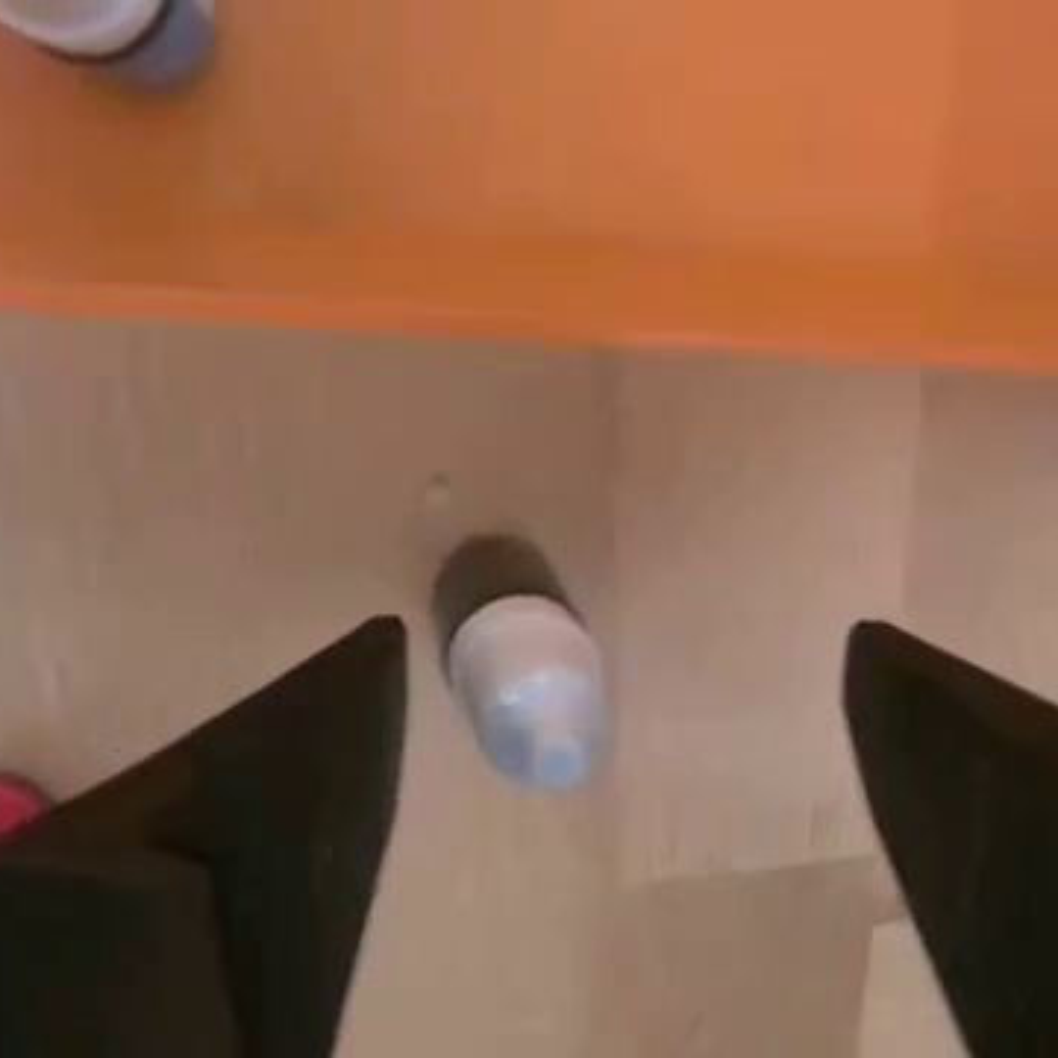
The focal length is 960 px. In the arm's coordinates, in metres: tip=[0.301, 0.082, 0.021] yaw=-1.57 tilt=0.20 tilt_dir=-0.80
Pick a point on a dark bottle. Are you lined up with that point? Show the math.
Dark bottle: pixel (506, 662)
Spot straight below the gripper: (581, 607)
Gap right in the image ≈ -0.015 m
Gap up in the image ≈ 0.005 m (as if seen from straight overhead; perspective puts the point's pixel below the landing spot)
Image right, in the arm's axes = (cos(yaw), sin(yaw)) = (cos(-1.57), sin(-1.57)) = (0.001, -1.000)
Image up, in the arm's axes = (-sin(yaw), cos(yaw)) = (1.000, 0.001)
Move = gap right · image right + gap up · image up = -0.015 · (0.001, -1.000) + 0.005 · (1.000, 0.001) = (0.005, 0.015) m
Goal = tip + move = (0.301, 0.082) + (0.005, 0.015) = (0.306, 0.097) m
Length of the move = √(0.005² + 0.015²) = 0.016 m
Lined up (within 0.02 m)? 0.016 < 0.02, so yes
